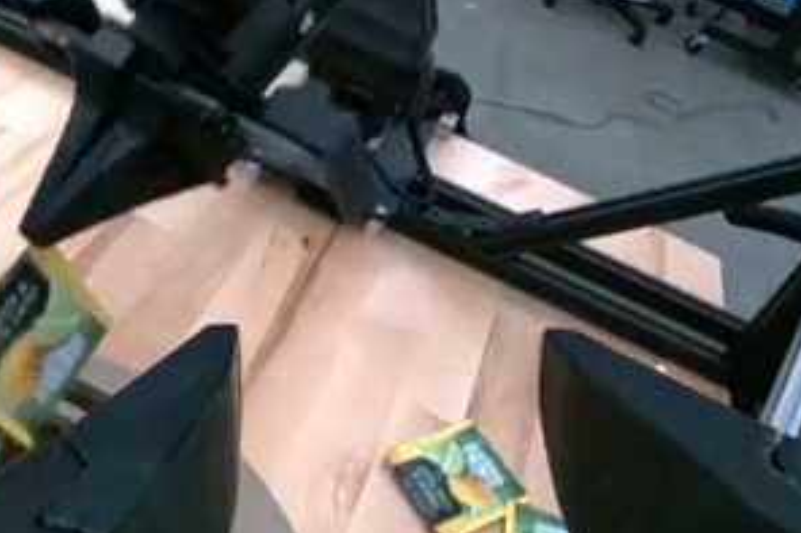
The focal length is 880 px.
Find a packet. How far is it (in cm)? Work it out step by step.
Location: (455, 480)
Edge pixels: (424, 436), (487, 524)
Size in pixels = √((487 − 424)² + (524 − 436)²) = 108 px
Actual size ≈ 6.4 cm
Depth = focal length × actual size ÷ size in pixels = 880 × 6.4 ÷ 108 = 52.1 cm
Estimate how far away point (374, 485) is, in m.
0.518
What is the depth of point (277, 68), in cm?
36.1
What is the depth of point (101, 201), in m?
0.342
